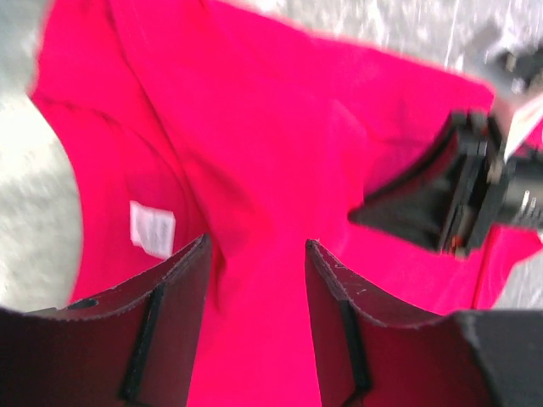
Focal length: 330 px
Prompt: What depth would a depth sensor at the camera report for the point at (411, 209)? [cm] No need to be exact.
Response: 26

Prompt: The point at (435, 370) — depth? [cm] No need to be exact.
Response: 4

Prompt: From the camera, how far is the point at (368, 81)? [cm] No need to be exact.
Response: 30

Prompt: What is the distance between the camera and the point at (467, 181)? [cm] No need to be exact.
Response: 23

